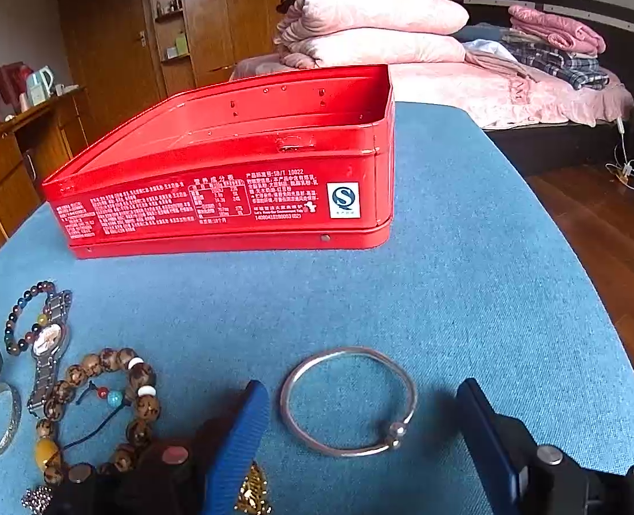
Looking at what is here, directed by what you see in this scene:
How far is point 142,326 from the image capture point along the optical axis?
16.5 centimetres

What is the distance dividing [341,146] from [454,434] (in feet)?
0.415

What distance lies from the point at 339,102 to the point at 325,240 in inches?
8.94

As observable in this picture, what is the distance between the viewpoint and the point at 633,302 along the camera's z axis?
2.302 ft

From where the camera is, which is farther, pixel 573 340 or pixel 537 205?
pixel 537 205

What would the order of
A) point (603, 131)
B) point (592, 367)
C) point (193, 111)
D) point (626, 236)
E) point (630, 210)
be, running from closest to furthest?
point (592, 367)
point (193, 111)
point (626, 236)
point (630, 210)
point (603, 131)

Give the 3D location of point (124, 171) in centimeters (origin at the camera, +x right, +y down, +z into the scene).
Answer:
(-11.2, -5.2, 17.9)

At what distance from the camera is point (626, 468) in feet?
0.233

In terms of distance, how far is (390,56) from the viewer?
3.555ft

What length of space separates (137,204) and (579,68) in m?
1.778

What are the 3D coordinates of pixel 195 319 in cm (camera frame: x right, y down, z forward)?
(-6.0, 2.9, 16.3)

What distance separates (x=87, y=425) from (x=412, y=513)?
5.45 inches

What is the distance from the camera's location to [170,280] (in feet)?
0.628

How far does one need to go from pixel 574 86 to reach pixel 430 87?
2.747 ft

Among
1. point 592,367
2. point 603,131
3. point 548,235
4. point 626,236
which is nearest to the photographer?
point 592,367

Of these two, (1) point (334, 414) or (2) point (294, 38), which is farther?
(2) point (294, 38)

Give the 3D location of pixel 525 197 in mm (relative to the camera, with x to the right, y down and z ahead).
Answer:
(146, -47, 218)

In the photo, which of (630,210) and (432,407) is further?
(630,210)

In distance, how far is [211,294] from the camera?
176 mm

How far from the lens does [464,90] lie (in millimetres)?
989

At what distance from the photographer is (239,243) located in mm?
198

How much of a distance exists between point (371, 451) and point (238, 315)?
0.290ft

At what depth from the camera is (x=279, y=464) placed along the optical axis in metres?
0.103
